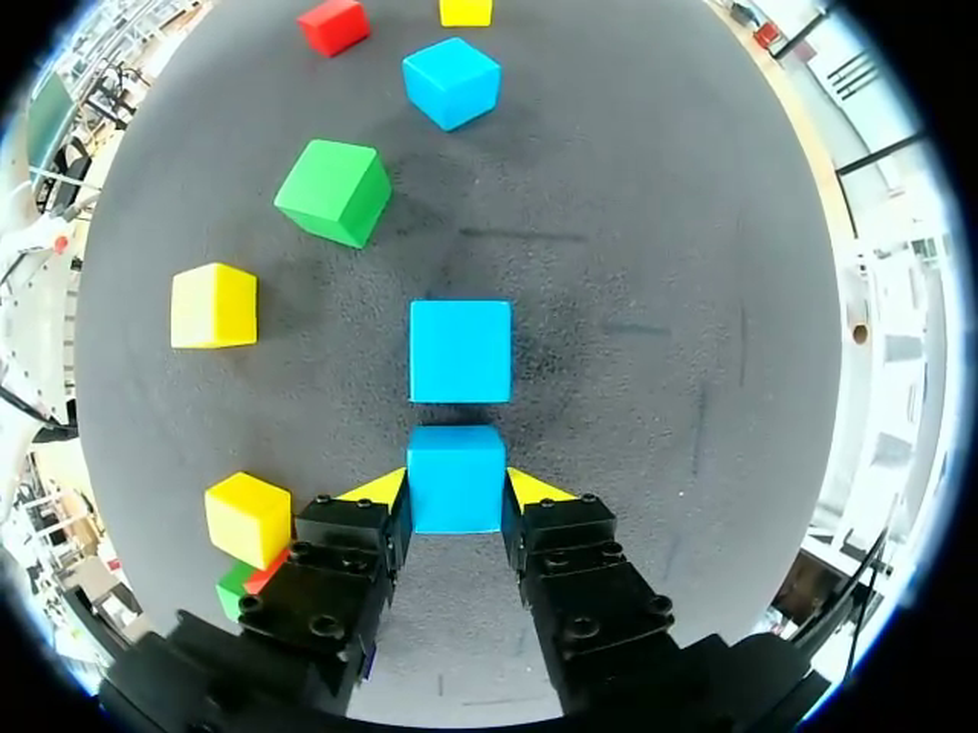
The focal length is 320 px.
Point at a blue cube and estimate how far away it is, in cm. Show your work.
Position in the image: (456, 478)
Edges: (408, 479), (505, 479)
Apparent size = 505 − 408 = 97 px
Actual size ≈ 2.9 cm
Distance = focal length × actual size / apparent size = 320 × 2.9 / 97 = 9.6 cm
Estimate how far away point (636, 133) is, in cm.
12.2
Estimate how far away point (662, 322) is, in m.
0.12
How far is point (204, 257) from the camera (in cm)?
11.8
